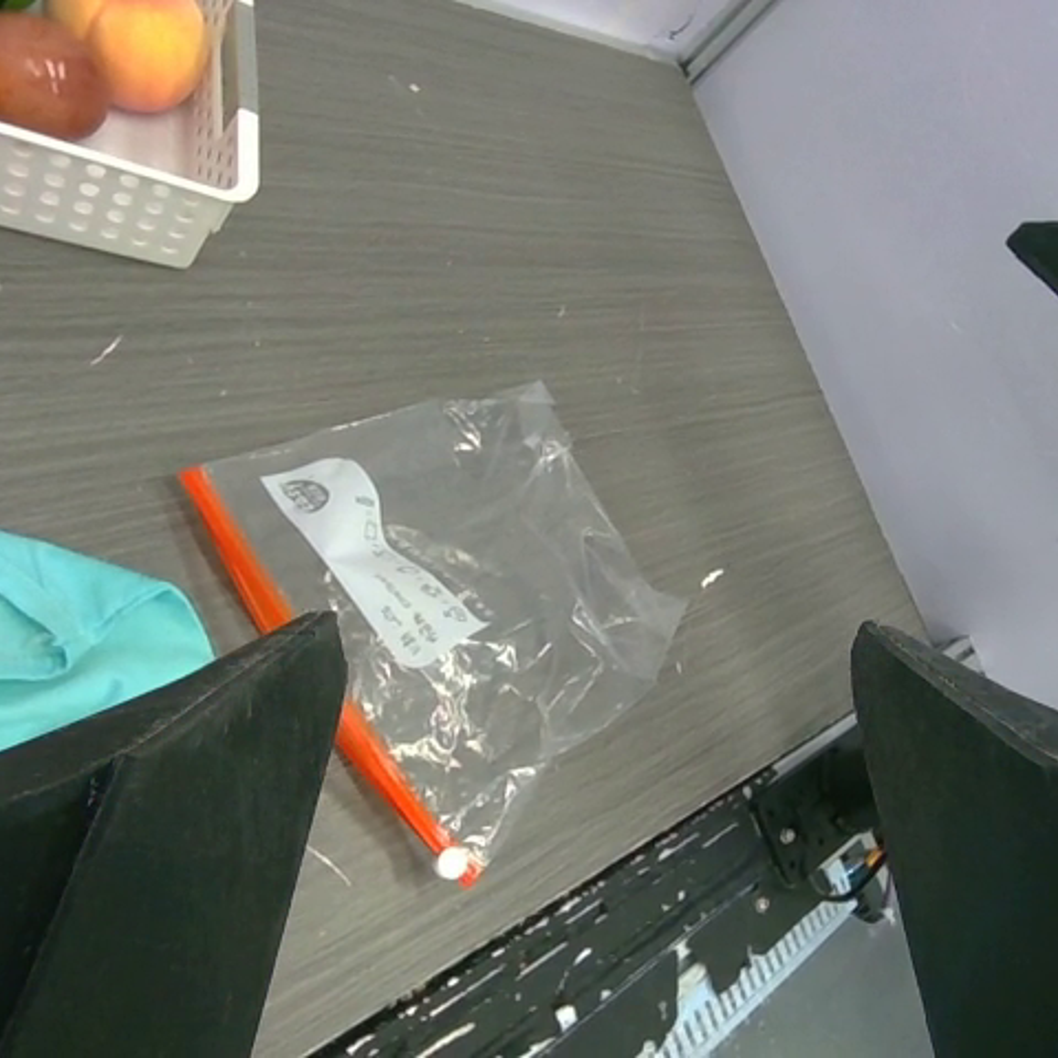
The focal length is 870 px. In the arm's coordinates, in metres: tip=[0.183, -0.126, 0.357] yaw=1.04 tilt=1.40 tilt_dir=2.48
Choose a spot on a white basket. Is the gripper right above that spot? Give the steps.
White basket: at (150, 186)
Where the gripper would land: (140, 840)
Error right in the image ≈ -0.083 m
Error up in the image ≈ 0.295 m
Image right, in the arm's axes = (cos(yaw), sin(yaw)) = (cos(1.04), sin(1.04)) = (0.506, 0.862)
Image up, in the arm's axes = (-sin(yaw), cos(yaw)) = (-0.862, 0.506)
Move = error right × image right + error up × image up = -0.083 × (0.506, 0.862) + 0.295 × (-0.862, 0.506) = (-0.296, 0.078) m
New position = tip + move = (0.183, -0.126) + (-0.296, 0.078) = (-0.113, -0.048) m
Distance to move = √((-0.296)² + 0.078²) = 0.306 m
Lined up (within 0.02 m)? 0.306 ≥ 0.02, so no
